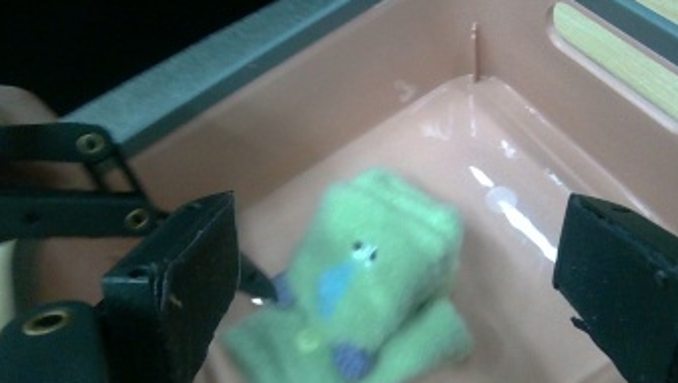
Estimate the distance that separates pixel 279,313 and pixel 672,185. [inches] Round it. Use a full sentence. Going straight from pixel 279,313 to pixel 672,185 covers 7 in.
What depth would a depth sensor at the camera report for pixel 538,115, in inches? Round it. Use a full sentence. From where the picture was taken, pixel 538,115 is about 9 in away.
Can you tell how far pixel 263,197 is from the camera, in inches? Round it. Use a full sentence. In camera coordinates, pixel 263,197 has a depth of 11 in.
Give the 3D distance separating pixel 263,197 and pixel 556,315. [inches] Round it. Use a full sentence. The real-world distance between pixel 263,197 and pixel 556,315 is approximately 7 in.
